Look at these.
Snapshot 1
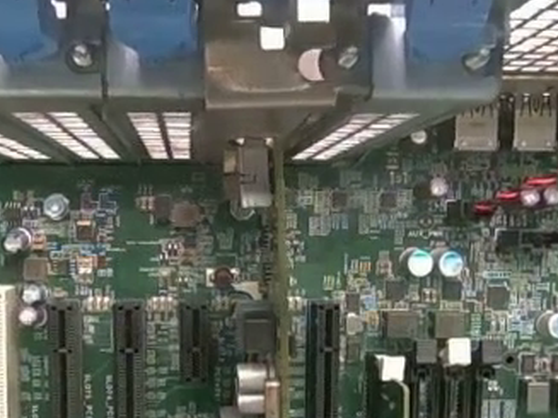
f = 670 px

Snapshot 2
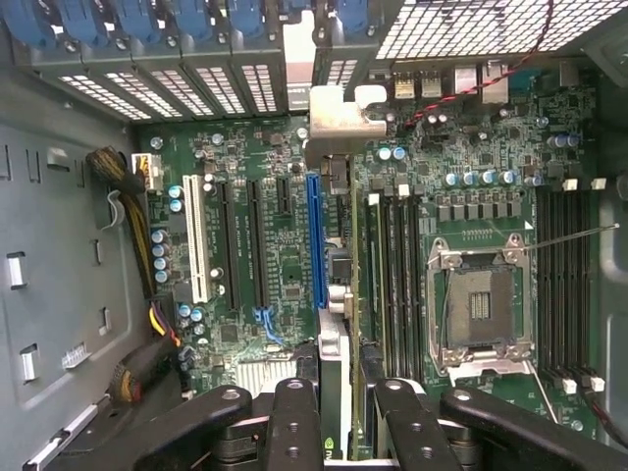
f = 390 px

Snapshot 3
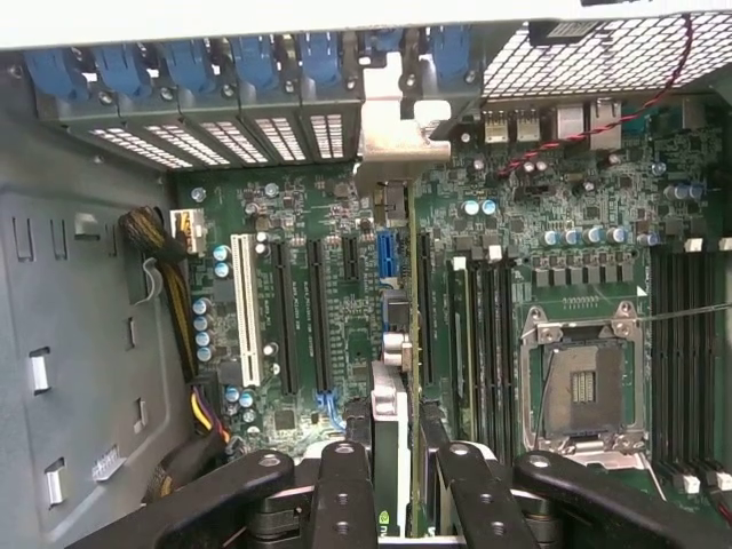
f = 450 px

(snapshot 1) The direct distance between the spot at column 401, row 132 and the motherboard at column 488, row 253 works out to 89 millimetres.
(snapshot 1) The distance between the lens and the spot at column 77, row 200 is 207 millimetres.
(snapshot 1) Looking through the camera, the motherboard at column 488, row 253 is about 224 millimetres away.
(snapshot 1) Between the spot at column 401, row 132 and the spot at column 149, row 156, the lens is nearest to the spot at column 401, row 132.
